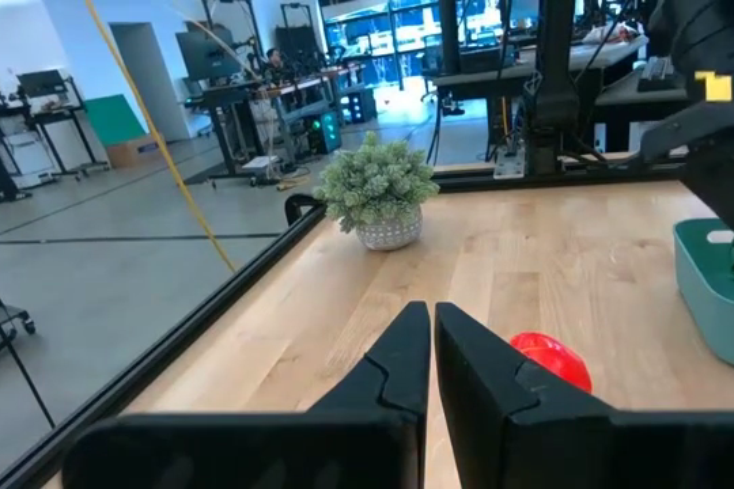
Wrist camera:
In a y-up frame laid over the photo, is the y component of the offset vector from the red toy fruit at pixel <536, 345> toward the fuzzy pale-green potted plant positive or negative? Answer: positive
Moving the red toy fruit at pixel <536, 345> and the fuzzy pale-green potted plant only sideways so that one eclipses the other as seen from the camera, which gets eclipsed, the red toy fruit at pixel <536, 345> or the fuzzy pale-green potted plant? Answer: the fuzzy pale-green potted plant
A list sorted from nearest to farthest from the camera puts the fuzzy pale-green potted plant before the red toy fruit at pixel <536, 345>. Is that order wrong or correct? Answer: wrong
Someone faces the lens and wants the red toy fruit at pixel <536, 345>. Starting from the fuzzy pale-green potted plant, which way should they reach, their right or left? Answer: left
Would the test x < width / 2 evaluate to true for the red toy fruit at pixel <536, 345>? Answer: no
